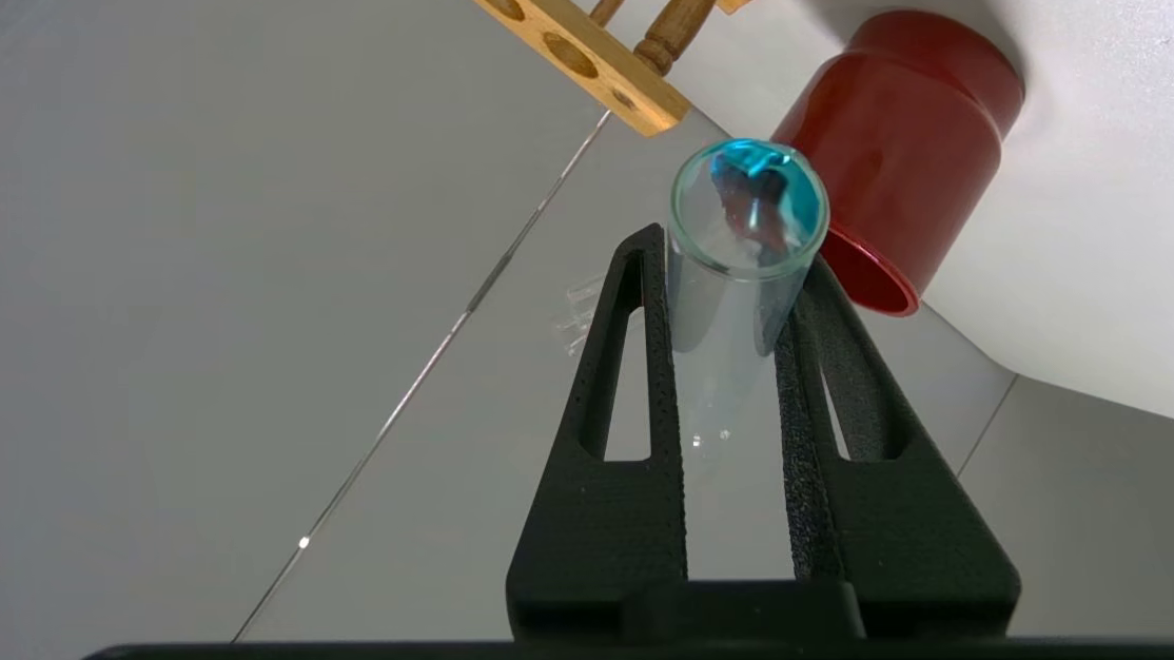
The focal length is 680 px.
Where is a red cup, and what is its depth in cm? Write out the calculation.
Position in the image: (904, 113)
Edges: (798, 100), (976, 202)
Apparent size = sqrt((976 - 798)^2 + (202 - 100)^2) = 205 px
Actual size ≈ 7.3 cm
Distance = focal length * actual size / apparent size = 680 * 7.3 / 205 = 24.2 cm
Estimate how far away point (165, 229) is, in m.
0.381
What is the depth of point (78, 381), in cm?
38.0
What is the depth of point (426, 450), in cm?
43.8
